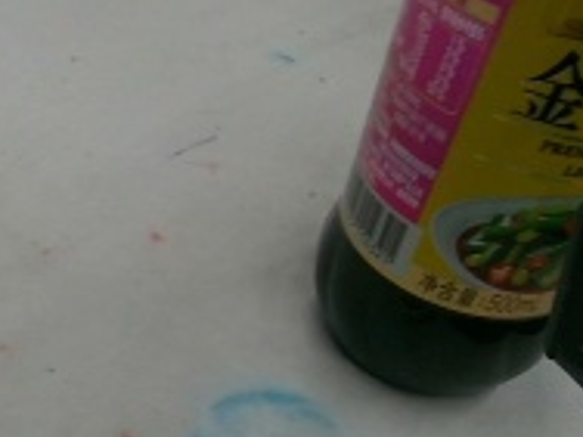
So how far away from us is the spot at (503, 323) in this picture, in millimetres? 204
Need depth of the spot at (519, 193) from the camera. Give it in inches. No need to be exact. 7
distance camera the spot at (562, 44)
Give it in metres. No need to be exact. 0.16
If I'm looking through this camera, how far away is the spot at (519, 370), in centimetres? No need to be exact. 22
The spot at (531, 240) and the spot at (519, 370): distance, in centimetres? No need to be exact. 5
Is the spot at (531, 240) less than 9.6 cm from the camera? no
